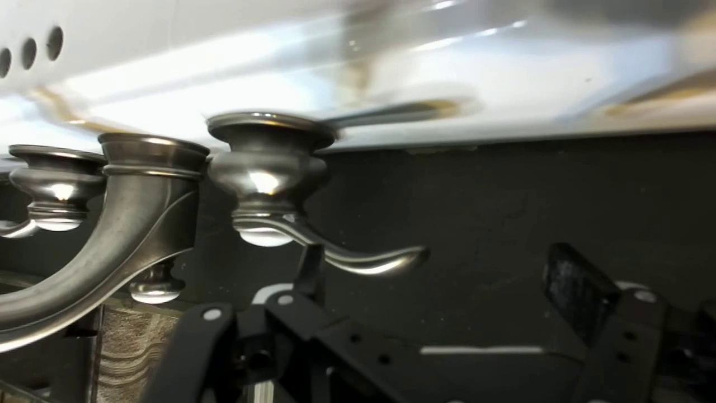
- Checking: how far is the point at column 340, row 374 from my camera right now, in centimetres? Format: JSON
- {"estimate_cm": 8.7}
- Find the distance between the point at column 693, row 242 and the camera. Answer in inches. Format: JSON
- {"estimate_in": 6.7}
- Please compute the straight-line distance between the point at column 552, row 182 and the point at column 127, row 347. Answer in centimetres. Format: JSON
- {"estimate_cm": 52.7}
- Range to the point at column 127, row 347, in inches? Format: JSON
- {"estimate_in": 20.0}
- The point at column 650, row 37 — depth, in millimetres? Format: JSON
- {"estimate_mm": 100}
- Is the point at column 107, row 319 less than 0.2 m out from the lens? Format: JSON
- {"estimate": false}
